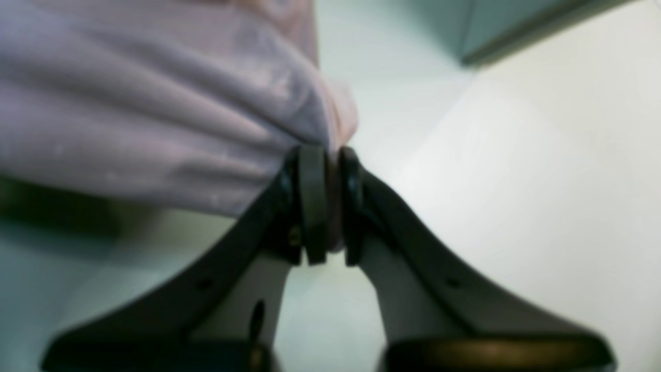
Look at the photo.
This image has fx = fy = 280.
Q1. For this image, is the camera closer to point (141, 215) or not, when compared with point (557, 278)? (yes/no)
A1. yes

Q2. the depth at point (656, 107) (m)?
A2. 0.356

Q3. Depth of point (628, 245) from the viewer (m)?
A3. 0.342

